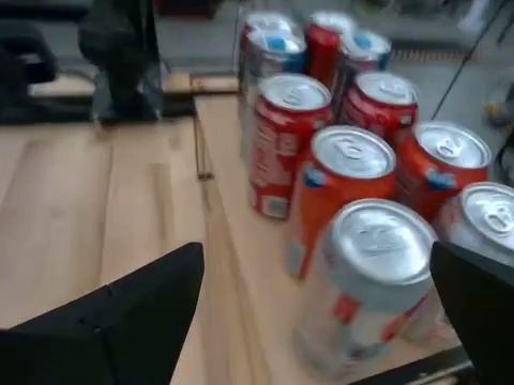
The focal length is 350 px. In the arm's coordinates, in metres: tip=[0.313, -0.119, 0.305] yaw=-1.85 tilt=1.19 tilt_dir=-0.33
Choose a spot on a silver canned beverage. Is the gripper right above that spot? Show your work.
Silver canned beverage: pixel (366, 46)
Going straight down, the gripper lands: below the picture
Gap right in the picture ≈ 0.066 m
Gap up in the picture ≈ 0.271 m
Picture right, in the arm's axes = (cos(yaw), sin(yaw)) = (cos(-1.85), sin(-1.85)) = (-0.276, -0.961)
Picture up, in the arm's axes = (-sin(yaw), cos(yaw)) = (0.961, -0.276)
Move = gap right × picture right + gap up × picture up = 0.066 × (-0.276, -0.961) + 0.271 × (0.961, -0.276) = (0.242, -0.138) m
New position = tip + move = (0.313, -0.119) + (0.242, -0.138) = (0.555, -0.257) m
Length of the move = √(0.242² + (-0.138)²) = 0.279 m
Lined up (within 0.02 m)? 0.279 ≥ 0.02, so no
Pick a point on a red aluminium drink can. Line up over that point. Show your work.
Red aluminium drink can: pixel (292, 106)
Going straight down, the gripper lands: below the picture
Gap right in the picture ≈ -0.004 m
Gap up in the picture ≈ 0.166 m
Picture right, in the arm's axes = (cos(yaw), sin(yaw)) = (cos(-1.85), sin(-1.85)) = (-0.276, -0.961)
Picture up, in the arm's axes = (-sin(yaw), cos(yaw)) = (0.961, -0.276)
Move = gap right × picture right + gap up × picture up = -0.004 × (-0.276, -0.961) + 0.166 × (0.961, -0.276) = (0.161, -0.042) m
New position = tip + move = (0.313, -0.119) + (0.161, -0.042) = (0.474, -0.161) m
Length of the move = √(0.161² + (-0.042)²) = 0.166 m
Lined up already (within 0.02 m)? 0.166 ≥ 0.02, so no
